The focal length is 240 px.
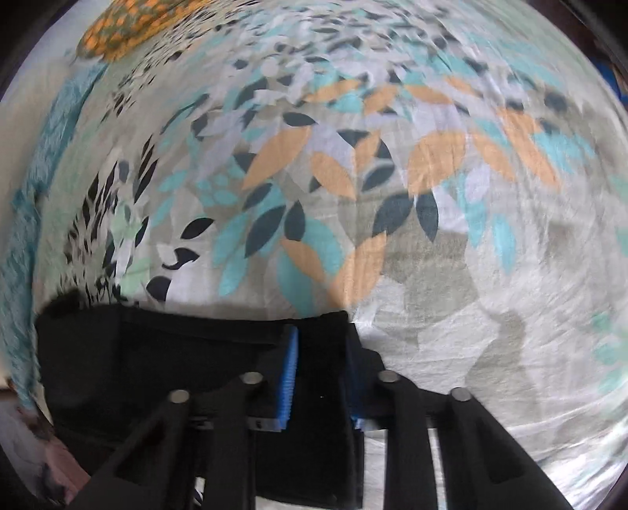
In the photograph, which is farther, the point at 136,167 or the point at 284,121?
the point at 136,167

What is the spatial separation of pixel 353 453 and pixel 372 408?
0.074 metres

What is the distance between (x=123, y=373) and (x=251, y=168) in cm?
22.6

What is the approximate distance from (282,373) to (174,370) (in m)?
0.116

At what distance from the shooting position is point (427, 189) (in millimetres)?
125

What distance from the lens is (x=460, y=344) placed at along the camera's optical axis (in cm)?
11.2

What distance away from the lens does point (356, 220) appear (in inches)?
5.28

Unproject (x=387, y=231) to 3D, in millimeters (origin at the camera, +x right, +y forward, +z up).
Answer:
(39, 129, 21)

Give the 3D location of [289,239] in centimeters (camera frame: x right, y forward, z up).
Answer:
(-1.7, 14.3, 1.8)

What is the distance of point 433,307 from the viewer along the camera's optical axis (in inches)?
4.67

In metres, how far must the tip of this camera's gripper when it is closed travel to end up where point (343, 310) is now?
0.020

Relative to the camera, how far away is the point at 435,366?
0.374 ft

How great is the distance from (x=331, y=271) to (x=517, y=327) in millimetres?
119

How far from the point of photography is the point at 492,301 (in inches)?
4.32

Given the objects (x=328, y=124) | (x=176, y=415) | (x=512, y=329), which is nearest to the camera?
(x=176, y=415)

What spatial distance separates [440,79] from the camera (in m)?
0.127

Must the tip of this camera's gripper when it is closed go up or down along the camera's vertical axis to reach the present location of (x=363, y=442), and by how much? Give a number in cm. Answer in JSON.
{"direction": "down", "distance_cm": 6.4}

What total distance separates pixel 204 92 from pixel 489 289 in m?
0.306

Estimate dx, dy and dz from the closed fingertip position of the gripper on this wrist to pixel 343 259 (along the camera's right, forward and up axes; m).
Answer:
(0.013, 0.004, 0.042)

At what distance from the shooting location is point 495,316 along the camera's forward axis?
10.8 centimetres

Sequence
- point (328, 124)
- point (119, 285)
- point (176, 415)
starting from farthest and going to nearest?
point (119, 285) → point (328, 124) → point (176, 415)

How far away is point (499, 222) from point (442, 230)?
39 mm

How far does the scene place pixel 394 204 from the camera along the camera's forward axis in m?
0.130

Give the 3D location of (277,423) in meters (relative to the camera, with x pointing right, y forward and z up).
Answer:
(-0.013, 0.064, -0.048)

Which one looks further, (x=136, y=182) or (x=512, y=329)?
(x=136, y=182)

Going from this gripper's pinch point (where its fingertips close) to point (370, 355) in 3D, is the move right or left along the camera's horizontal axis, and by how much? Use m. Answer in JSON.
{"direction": "right", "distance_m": 0.021}

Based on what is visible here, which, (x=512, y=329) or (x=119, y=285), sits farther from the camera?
(x=119, y=285)
